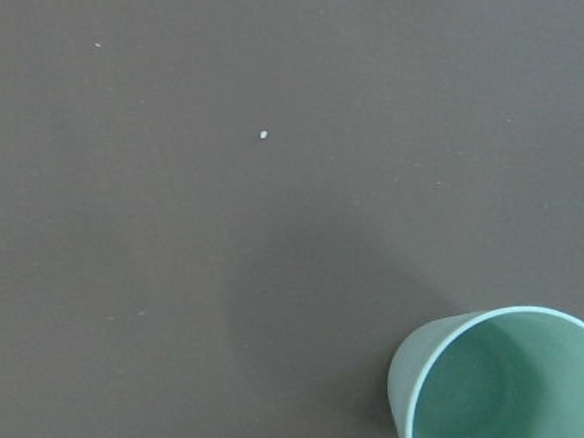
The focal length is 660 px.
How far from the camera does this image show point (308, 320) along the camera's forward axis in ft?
0.948

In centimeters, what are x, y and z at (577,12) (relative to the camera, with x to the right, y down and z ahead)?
(13.1, -9.5, 30.5)

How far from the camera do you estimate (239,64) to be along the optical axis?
29.6 cm

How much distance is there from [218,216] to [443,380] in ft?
0.397

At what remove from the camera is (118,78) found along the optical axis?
0.960ft

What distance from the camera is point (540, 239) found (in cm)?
29.7

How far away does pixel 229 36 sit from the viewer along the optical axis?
0.297 m

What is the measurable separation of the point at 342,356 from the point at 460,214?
8.2 centimetres

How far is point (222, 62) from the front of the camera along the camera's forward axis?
0.296 meters

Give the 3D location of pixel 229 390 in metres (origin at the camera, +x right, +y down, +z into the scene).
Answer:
(-0.027, 0.074, 0.285)

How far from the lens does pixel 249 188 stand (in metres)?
0.292

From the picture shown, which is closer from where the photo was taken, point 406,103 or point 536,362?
point 536,362

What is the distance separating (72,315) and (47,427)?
0.048 m

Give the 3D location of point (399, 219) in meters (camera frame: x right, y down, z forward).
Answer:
(0.048, 0.000, 0.294)

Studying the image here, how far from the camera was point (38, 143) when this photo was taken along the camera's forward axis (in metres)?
0.289

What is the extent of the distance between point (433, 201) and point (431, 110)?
4.1cm

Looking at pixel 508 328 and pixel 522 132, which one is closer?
pixel 508 328

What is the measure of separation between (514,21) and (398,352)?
0.159 meters

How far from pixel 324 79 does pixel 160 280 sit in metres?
0.116

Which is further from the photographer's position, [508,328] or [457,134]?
[457,134]

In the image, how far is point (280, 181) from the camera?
11.53 inches
